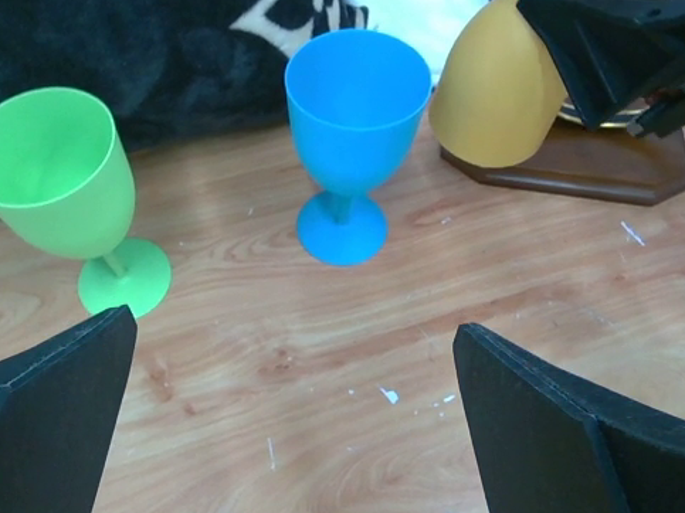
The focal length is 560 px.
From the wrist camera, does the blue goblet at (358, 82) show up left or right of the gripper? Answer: right
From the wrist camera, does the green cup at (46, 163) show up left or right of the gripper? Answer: left
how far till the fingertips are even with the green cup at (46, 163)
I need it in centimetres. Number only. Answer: 19.1
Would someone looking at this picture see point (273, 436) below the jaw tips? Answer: yes
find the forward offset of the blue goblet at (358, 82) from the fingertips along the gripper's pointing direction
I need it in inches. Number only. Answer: 9.5
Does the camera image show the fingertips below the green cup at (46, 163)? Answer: yes
